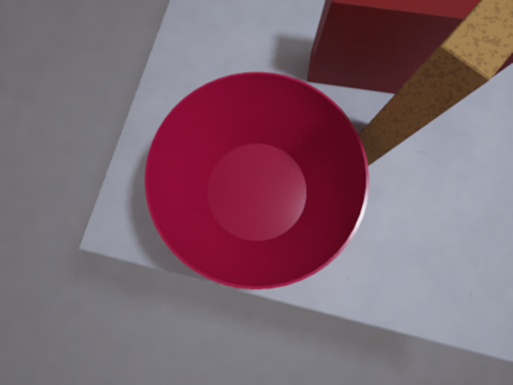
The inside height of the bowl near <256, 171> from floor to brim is 8 cm.
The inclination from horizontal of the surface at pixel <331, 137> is 67°.
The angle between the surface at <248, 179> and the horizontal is 0°.
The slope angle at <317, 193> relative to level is 60°.
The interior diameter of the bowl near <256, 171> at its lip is 18 cm.
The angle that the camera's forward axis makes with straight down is 11°.
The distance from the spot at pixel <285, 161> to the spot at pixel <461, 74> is 18 cm.
